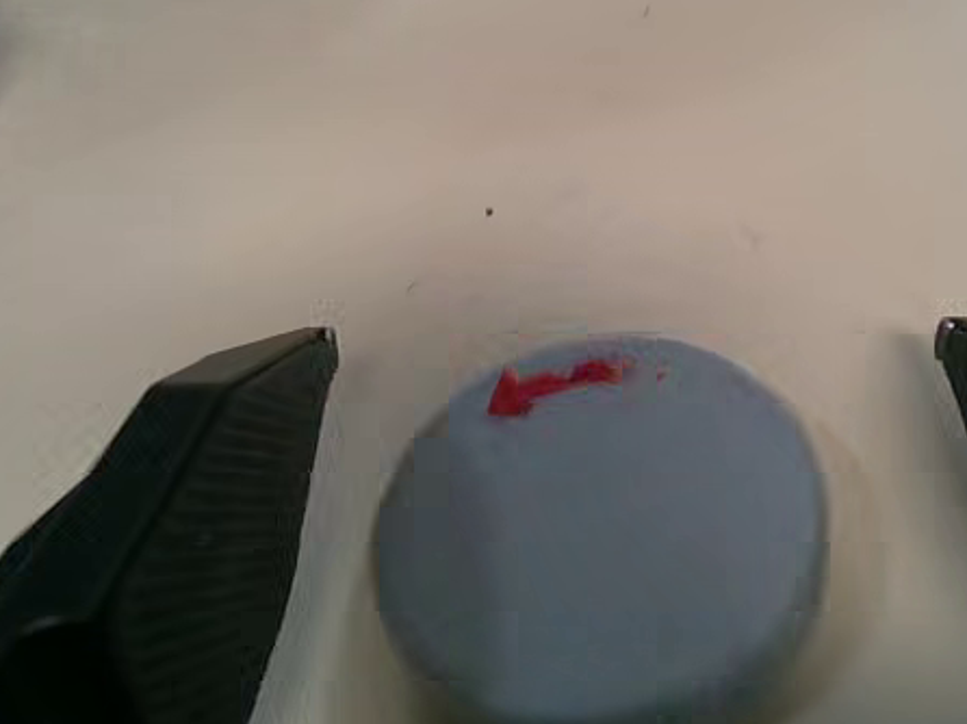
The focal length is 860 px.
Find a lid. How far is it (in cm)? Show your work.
Pixel: (601, 545)
Edge pixels: (466, 709), (759, 384)
Span in the image = sqrt((759 - 466)**2 + (709 - 384)**2) = 438 px
Real span ~ 4.2 cm
Depth = focal length * real span / span in the image = 860 * 4.2 / 438 = 8.2 cm
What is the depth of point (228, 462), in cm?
7.0
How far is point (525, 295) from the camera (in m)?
0.130
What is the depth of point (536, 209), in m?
0.146
